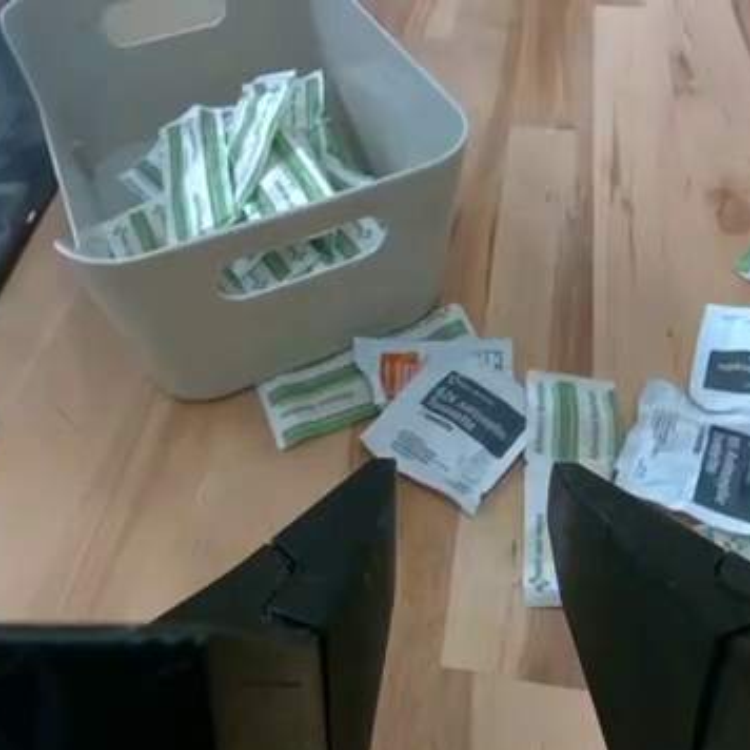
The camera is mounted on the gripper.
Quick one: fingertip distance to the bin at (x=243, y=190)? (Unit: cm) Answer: 21.6 cm
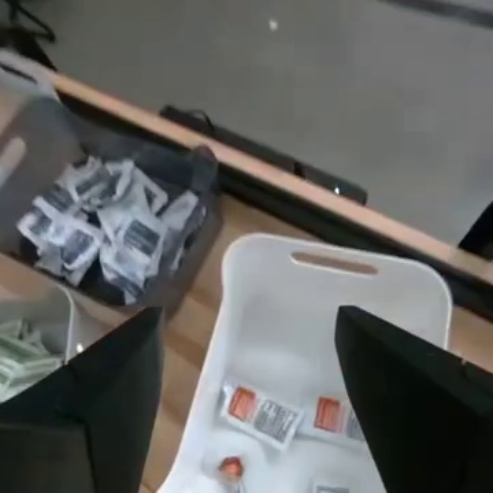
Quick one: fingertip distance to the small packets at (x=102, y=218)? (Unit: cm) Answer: 31.3 cm
